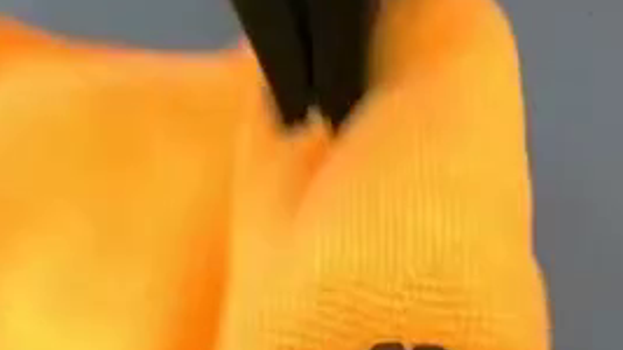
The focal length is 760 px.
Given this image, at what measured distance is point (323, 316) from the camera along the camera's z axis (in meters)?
0.109

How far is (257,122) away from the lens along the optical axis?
0.161 metres

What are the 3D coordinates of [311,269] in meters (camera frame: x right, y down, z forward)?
(0.000, 0.014, 0.114)

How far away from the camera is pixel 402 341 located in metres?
0.104

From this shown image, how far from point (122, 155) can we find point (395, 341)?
0.282ft

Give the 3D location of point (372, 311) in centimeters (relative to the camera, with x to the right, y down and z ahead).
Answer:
(0.9, 2.0, 10.6)

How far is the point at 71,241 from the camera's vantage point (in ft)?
0.506

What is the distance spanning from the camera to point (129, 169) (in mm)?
165

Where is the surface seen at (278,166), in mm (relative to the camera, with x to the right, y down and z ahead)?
(-6, -1, 150)

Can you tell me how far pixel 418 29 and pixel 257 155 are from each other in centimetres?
4.0

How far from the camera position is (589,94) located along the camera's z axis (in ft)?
0.706

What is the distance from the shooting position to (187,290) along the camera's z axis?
146 millimetres

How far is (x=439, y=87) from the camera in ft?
0.442

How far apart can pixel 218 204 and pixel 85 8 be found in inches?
4.67

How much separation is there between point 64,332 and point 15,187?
0.118 ft

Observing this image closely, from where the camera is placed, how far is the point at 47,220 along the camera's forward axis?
15.7cm

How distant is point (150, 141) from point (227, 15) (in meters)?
0.083
